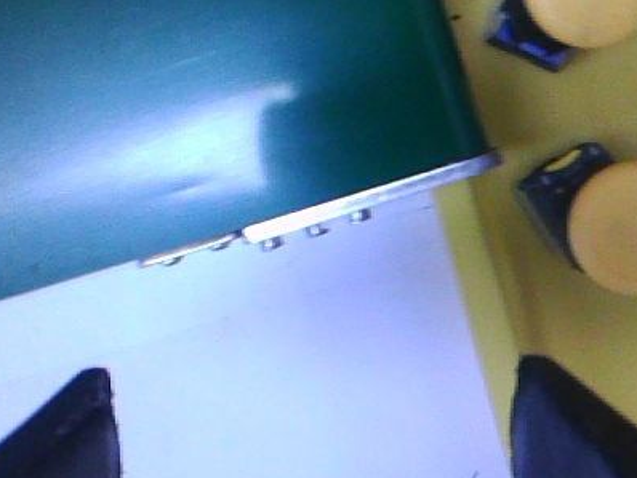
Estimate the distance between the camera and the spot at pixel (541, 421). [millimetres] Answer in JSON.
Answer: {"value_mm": 103}
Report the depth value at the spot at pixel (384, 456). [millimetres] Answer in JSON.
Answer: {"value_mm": 310}
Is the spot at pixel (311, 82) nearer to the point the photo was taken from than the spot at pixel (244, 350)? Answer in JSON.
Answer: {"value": true}
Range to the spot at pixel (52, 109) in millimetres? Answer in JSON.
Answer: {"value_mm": 228}
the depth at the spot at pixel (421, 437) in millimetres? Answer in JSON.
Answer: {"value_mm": 308}
